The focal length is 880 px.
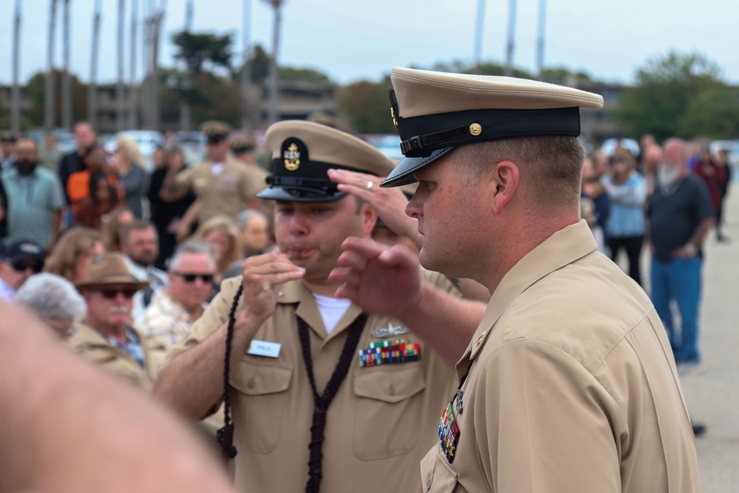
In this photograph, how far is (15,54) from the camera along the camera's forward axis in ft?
156

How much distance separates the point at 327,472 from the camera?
2.64 metres

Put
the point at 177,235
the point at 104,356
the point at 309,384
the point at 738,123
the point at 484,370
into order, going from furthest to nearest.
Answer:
the point at 738,123, the point at 177,235, the point at 104,356, the point at 309,384, the point at 484,370

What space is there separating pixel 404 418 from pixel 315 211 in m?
0.78

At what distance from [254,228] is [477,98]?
20.1ft

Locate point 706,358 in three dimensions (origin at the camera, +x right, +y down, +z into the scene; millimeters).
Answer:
(3413, 1136, 8936)

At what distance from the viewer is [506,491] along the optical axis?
1570 millimetres

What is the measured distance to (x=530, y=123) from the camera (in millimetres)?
1933

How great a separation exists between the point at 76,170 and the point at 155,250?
3.73 metres

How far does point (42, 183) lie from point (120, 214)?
2.62 meters

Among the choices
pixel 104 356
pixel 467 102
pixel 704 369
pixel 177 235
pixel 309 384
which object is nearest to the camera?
pixel 467 102

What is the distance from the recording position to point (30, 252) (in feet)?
20.6

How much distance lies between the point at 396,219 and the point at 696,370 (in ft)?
21.4

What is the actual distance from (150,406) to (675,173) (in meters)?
8.86

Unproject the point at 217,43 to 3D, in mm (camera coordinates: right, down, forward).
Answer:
(-10239, -13668, 59150)

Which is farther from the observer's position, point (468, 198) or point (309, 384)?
point (309, 384)

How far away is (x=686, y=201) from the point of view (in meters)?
8.63

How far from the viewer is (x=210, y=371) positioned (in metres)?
2.68

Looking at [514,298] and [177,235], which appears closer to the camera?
[514,298]

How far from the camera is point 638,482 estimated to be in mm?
1640

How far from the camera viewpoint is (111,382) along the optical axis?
61 centimetres

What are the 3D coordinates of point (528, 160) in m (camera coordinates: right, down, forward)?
(0.34, -0.19, 1.91)

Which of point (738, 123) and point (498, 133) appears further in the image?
point (738, 123)
